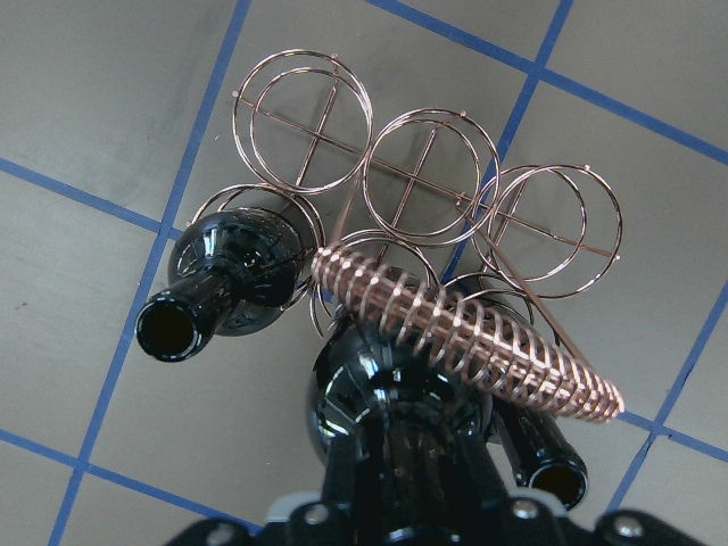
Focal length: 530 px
Looking through the camera, the spot at pixel column 312, row 36 is about forty-two centimetres away.
Looking through the camera, the spot at pixel column 626, row 292 is about forty-six centimetres away.
Looking through the camera, the spot at pixel column 685, row 130 is about forty-three centimetres away.
Looking through the camera, the spot at pixel column 571, row 50 is about forty-two centimetres away.
Looking through the camera, the spot at pixel column 217, row 101 is about forty-three centimetres away.
Looking through the camera, the spot at pixel column 403, row 396 is about eighteen centimetres away.
Measured from the camera, the spot at pixel column 512, row 496 is twelve centimetres away.
